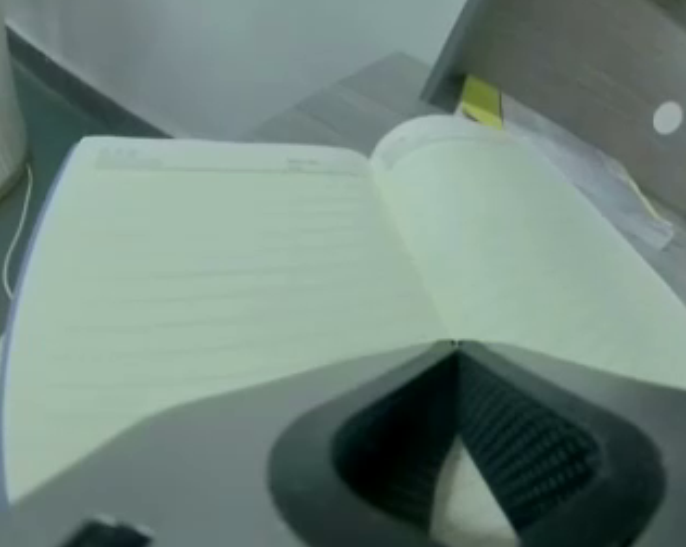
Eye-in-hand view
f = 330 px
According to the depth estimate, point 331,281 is 141 millimetres from the camera.
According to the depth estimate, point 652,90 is 242 millimetres from the camera.
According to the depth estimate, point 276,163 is 162 millimetres from the camera.
